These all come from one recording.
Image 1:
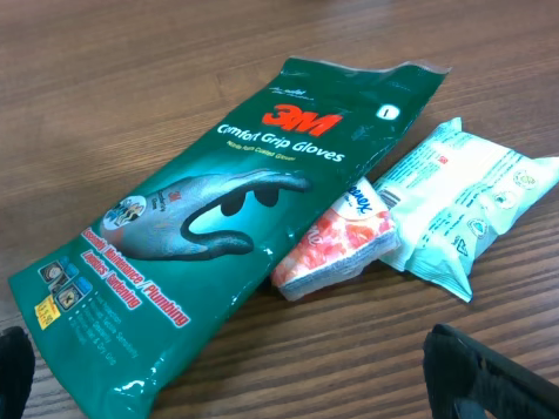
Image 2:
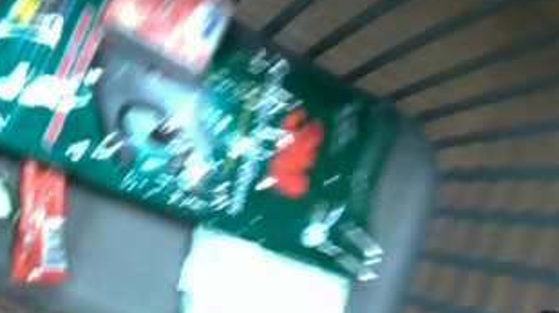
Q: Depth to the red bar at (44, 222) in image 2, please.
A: 367 millimeters, roughly.
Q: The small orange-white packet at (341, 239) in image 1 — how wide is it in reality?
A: Best guess: 38 millimeters.
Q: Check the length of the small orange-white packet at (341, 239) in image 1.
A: 71 millimeters or so.
